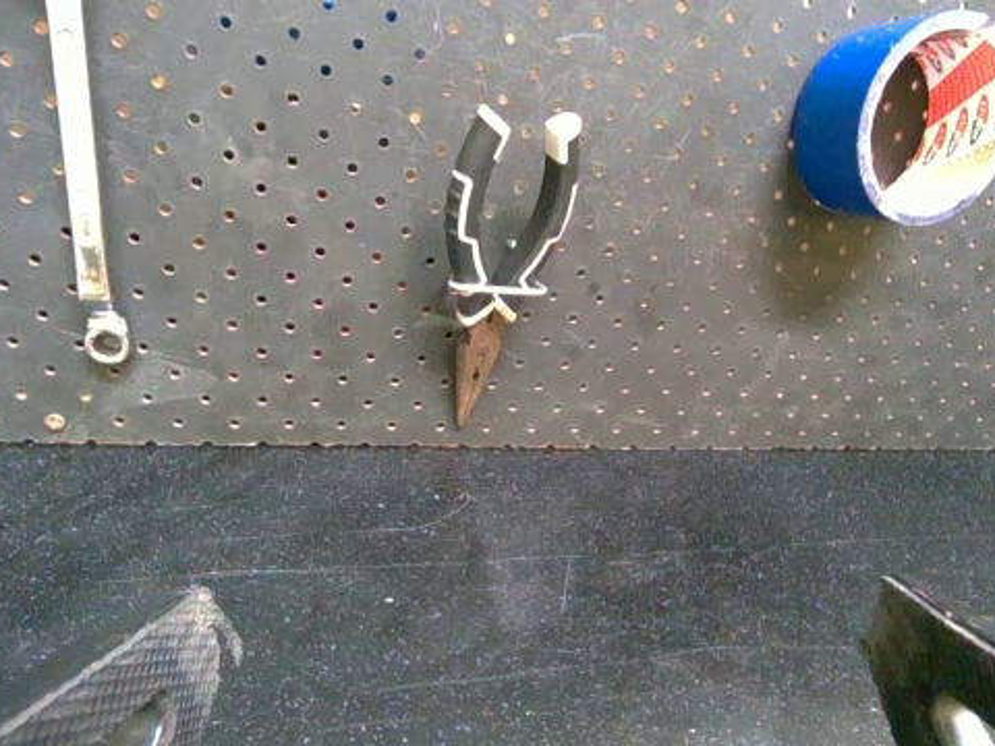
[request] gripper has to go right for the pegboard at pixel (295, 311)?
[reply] no
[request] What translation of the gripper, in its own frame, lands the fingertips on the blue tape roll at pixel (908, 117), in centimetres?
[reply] right 17.7 cm, up 3.9 cm, forward 30.8 cm
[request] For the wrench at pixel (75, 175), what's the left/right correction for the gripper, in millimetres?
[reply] left 198 mm
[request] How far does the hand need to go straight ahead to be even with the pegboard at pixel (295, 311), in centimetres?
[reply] 22.5 cm
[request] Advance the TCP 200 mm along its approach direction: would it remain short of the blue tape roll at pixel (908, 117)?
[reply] yes
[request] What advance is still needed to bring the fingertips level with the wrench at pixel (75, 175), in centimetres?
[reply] 19.9 cm
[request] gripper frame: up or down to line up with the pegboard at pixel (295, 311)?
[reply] down
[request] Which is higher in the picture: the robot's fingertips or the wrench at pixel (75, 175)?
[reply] the wrench at pixel (75, 175)
